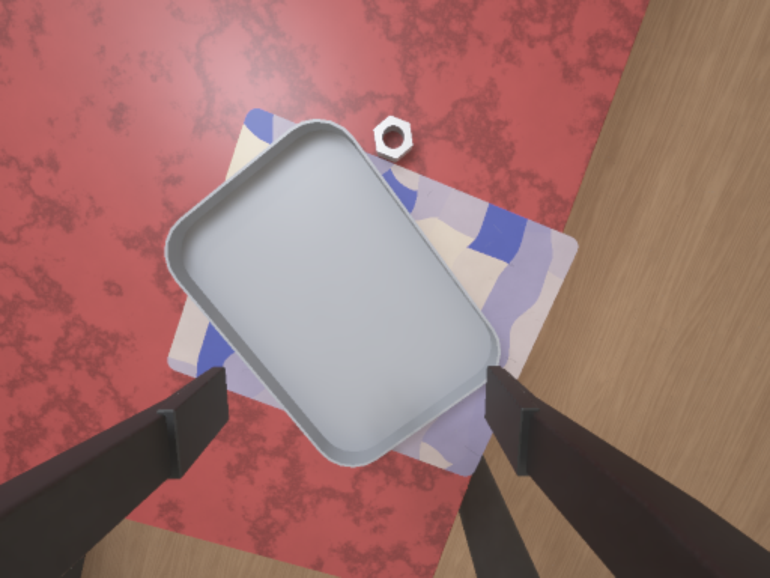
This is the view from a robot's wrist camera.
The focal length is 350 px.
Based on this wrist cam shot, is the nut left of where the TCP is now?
No.

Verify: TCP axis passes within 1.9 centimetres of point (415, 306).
No.

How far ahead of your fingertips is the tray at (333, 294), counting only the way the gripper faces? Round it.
The gripper's remaining advance to be level with the tray is 20 centimetres.

